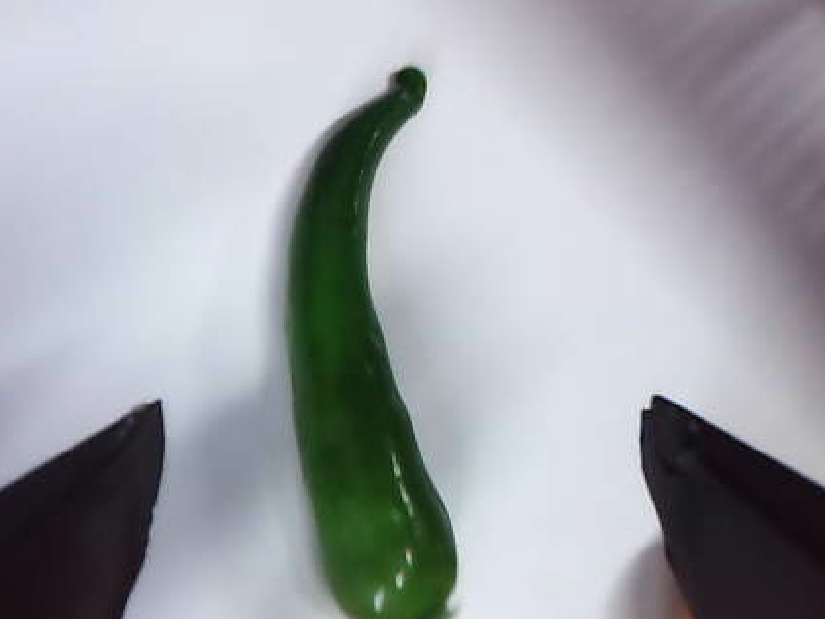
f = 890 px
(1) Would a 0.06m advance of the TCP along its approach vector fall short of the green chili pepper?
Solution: yes
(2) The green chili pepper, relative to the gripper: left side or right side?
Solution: left
